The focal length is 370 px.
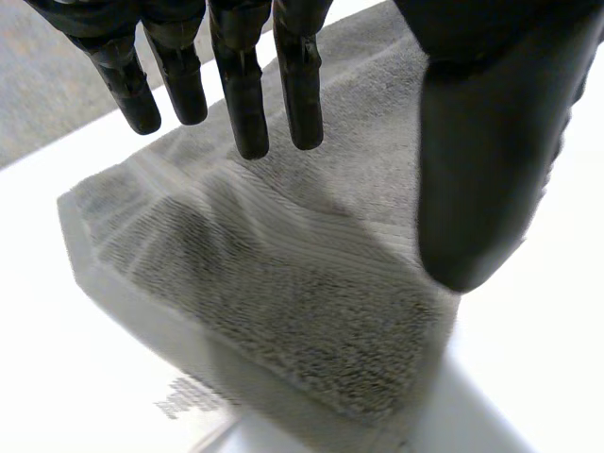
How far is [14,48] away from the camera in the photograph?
1.936ft

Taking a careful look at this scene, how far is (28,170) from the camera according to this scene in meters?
0.571

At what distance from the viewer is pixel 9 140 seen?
2.111 ft

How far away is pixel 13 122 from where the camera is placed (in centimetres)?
63.4

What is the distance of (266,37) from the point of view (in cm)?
70.0

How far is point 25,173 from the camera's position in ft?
1.855

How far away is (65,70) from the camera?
0.630 metres

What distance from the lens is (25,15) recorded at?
0.577 metres

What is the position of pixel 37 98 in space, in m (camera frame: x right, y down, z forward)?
(-0.457, -0.226, 0.631)

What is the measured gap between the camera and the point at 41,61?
0.611 meters
